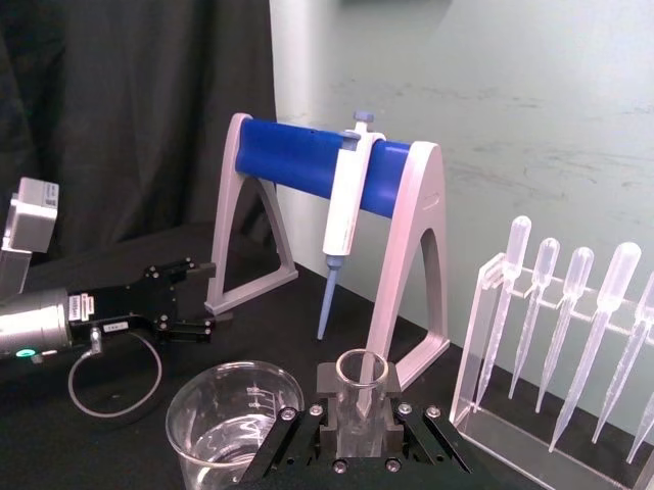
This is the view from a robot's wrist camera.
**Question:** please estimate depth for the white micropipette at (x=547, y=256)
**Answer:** Approximately 29.8 centimetres.

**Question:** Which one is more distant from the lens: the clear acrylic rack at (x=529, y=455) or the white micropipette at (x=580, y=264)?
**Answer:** The clear acrylic rack is further away.

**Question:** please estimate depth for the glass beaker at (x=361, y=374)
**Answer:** About 13.3 centimetres from the camera.

